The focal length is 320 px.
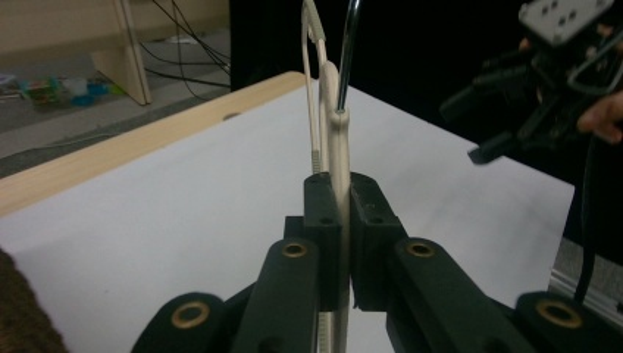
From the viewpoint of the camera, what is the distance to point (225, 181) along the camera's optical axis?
42.5 centimetres

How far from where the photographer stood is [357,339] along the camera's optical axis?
0.962 feet

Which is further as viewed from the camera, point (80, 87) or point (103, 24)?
point (80, 87)

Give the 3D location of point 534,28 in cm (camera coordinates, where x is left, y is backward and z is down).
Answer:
(-18.8, -26.4, -12.3)

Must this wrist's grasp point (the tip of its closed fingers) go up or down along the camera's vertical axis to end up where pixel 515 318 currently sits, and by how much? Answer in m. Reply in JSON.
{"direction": "down", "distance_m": 0.019}

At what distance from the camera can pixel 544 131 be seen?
27.1 cm

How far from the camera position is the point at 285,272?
6.3 cm

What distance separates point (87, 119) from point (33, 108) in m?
0.287

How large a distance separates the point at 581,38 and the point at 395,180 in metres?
0.264

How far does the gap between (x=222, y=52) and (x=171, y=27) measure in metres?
0.590

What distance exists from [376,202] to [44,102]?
2.075m

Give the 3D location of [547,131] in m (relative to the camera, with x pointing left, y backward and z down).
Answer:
(-0.204, -0.270, -0.038)

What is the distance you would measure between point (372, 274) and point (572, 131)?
0.285 meters

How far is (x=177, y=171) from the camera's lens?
429mm

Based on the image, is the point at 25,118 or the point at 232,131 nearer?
the point at 232,131

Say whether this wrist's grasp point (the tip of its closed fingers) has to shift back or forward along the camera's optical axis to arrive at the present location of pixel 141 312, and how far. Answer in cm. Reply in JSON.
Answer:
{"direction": "forward", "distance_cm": 17.5}

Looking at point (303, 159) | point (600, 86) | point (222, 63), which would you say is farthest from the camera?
point (222, 63)

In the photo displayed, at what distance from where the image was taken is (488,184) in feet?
1.591

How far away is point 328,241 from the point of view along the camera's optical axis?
0.259 feet

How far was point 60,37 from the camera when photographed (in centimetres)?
125.9

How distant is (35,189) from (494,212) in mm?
606

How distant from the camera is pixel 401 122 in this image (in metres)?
0.597

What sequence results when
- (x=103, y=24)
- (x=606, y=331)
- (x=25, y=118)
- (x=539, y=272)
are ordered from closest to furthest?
(x=606, y=331), (x=539, y=272), (x=103, y=24), (x=25, y=118)

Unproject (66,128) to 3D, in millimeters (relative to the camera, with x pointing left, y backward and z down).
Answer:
(1146, -1486, -221)

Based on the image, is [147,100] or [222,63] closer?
[147,100]

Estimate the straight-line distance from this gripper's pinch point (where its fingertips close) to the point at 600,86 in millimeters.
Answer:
274

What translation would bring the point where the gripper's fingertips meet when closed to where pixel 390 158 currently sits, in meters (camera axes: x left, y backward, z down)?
(-0.117, -0.396, -0.035)
